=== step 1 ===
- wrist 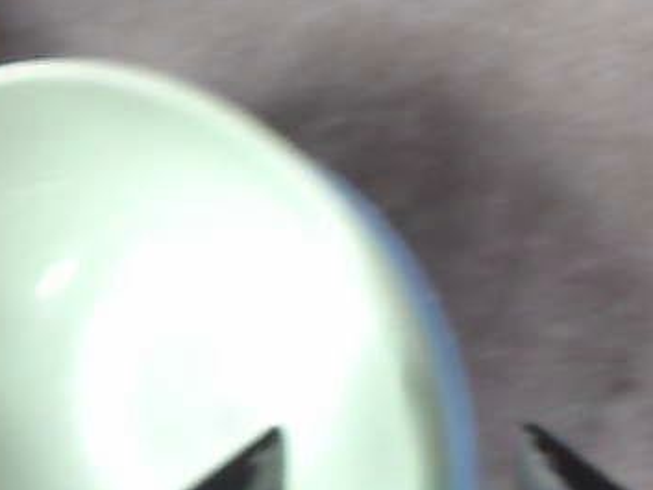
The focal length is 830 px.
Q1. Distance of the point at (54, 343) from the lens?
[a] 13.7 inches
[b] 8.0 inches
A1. [b] 8.0 inches

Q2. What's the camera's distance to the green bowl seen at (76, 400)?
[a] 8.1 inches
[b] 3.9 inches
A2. [a] 8.1 inches

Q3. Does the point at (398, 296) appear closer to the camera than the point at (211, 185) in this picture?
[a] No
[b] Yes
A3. [b] Yes

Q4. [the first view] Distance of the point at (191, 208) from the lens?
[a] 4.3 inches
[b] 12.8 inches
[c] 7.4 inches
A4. [c] 7.4 inches

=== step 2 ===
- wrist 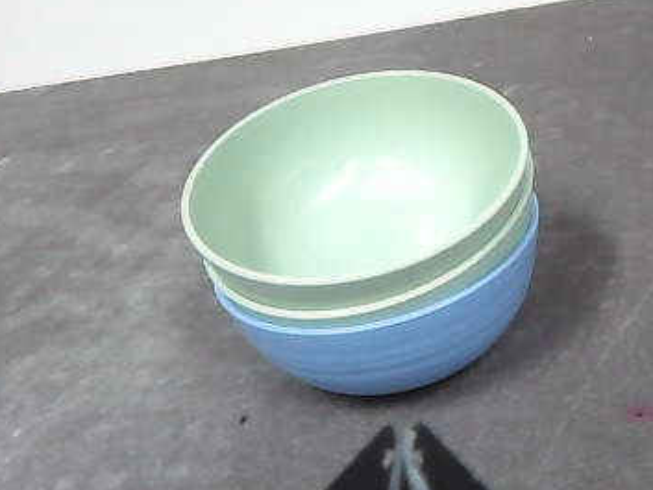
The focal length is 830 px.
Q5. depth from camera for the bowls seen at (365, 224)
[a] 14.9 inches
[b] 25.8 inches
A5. [a] 14.9 inches

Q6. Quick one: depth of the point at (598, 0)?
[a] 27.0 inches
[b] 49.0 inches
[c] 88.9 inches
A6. [a] 27.0 inches

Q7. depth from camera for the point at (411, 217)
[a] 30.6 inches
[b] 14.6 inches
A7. [b] 14.6 inches

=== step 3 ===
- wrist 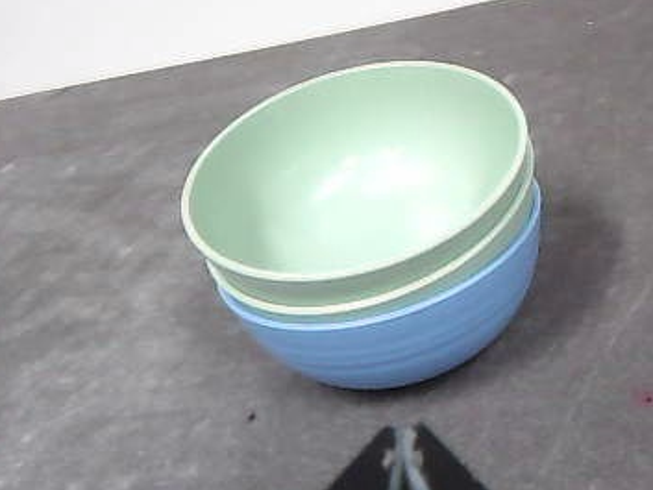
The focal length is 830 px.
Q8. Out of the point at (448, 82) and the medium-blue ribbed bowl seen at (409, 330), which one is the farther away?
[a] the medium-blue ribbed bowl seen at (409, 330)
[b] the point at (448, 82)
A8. [b] the point at (448, 82)

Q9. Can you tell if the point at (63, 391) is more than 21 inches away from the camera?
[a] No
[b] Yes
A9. [a] No

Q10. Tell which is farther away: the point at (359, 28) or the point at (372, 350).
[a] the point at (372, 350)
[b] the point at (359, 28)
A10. [b] the point at (359, 28)

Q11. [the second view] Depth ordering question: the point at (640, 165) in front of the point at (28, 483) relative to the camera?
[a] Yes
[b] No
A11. [b] No

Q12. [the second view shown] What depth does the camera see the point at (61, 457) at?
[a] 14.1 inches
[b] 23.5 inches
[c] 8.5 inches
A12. [a] 14.1 inches

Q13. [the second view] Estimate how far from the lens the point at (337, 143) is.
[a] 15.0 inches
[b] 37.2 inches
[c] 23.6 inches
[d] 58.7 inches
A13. [a] 15.0 inches

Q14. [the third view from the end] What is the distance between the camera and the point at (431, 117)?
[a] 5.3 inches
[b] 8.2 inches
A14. [b] 8.2 inches

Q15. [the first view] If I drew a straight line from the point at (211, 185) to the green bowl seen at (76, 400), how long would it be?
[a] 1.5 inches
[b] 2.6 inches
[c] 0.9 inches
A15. [b] 2.6 inches

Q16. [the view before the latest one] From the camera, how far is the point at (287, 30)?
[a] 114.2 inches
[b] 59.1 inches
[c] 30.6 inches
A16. [c] 30.6 inches

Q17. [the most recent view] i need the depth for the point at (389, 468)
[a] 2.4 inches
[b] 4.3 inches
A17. [b] 4.3 inches

